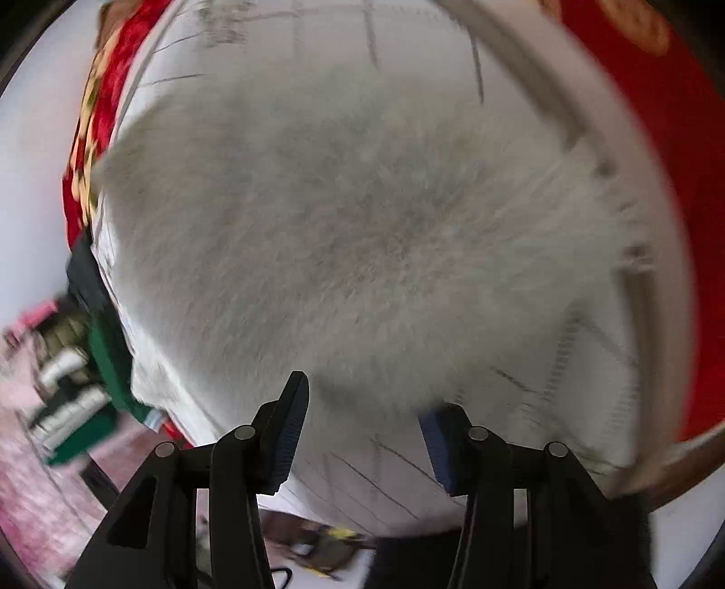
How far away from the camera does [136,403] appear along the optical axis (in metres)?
0.547

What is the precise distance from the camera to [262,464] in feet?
0.221

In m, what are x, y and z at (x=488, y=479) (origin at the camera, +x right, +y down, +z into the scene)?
(0.032, 0.043, 0.054)

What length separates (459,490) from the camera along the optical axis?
61mm

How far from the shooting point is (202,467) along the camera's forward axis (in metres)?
0.063

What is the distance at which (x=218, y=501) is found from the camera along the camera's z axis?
0.154ft

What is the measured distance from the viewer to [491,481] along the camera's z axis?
5.3cm

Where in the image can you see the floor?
[38,491]

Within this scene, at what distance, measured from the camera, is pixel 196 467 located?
6.2cm

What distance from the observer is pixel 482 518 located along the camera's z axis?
0.043 m
